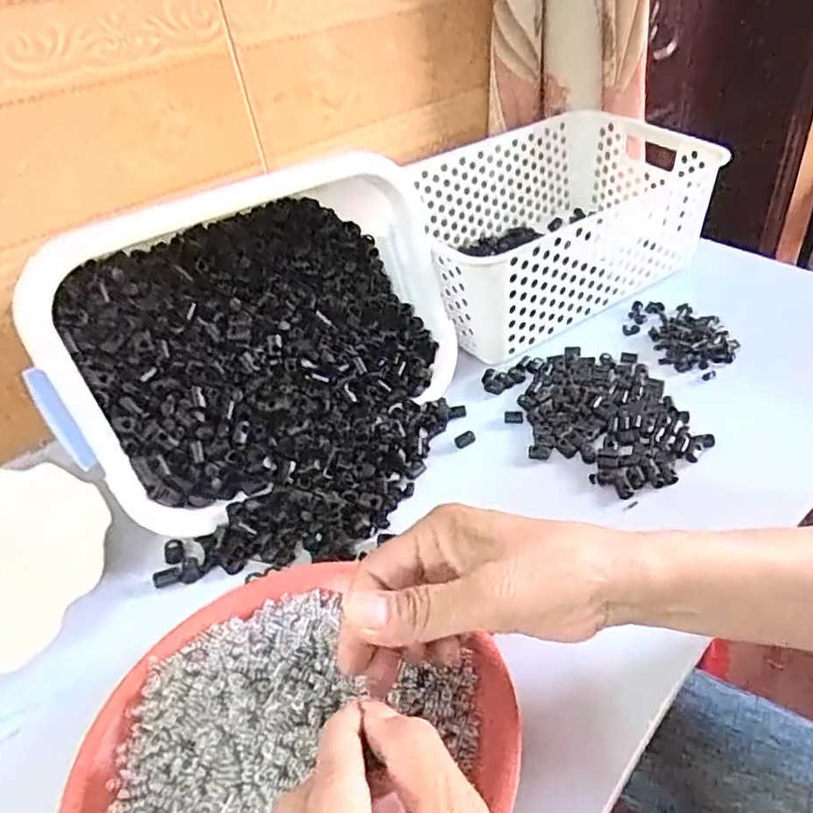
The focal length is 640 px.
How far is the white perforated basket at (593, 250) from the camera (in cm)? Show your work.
Edge pixels: (432, 258), (730, 159)
Physical size ≈ 31.2 cm
Apparent size = √((730 − 432)² + (258 − 159)²) = 314 px
Distance from the camera = focal length × physical size / apparent size = 640 × 31.2 / 314 = 63.6 cm
